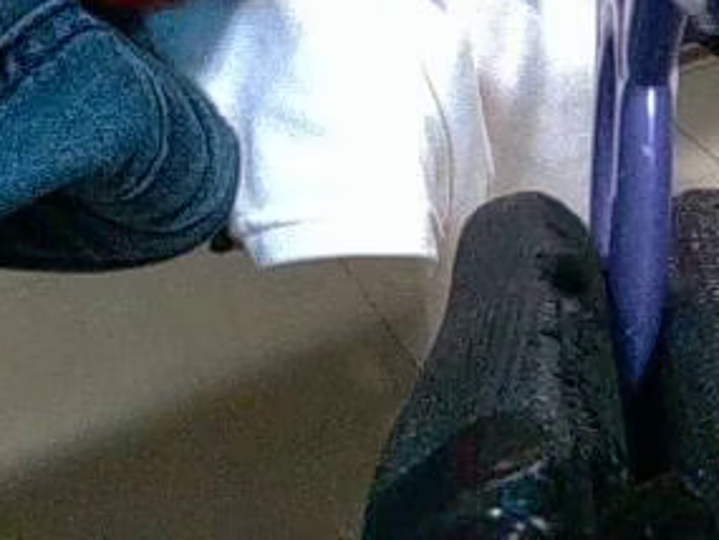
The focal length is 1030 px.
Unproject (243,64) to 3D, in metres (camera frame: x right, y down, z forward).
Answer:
(-0.027, -0.050, 0.249)

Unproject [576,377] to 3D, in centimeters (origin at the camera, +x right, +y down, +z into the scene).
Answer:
(1.4, 0.7, 6.6)

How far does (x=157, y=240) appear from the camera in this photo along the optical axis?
0.235 metres

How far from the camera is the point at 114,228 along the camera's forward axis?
0.744ft

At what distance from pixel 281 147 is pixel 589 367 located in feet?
0.592

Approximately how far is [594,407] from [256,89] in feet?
0.634

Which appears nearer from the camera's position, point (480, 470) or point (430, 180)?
point (480, 470)

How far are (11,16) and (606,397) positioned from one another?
173 millimetres

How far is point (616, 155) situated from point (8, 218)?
169 millimetres

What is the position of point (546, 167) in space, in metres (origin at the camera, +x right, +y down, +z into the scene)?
(0.054, -0.029, 0.288)

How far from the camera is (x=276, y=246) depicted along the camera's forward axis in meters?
0.237

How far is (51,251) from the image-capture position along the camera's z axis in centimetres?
22.8

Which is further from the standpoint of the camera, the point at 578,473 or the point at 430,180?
the point at 430,180

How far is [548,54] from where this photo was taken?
0.285 m

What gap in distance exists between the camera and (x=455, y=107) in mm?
256

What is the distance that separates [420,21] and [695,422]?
20.4 cm

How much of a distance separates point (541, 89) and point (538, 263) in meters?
0.217

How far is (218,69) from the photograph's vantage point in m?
0.251

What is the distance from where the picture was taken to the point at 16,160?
19.8 cm

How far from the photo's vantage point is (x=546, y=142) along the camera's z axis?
28.6 centimetres
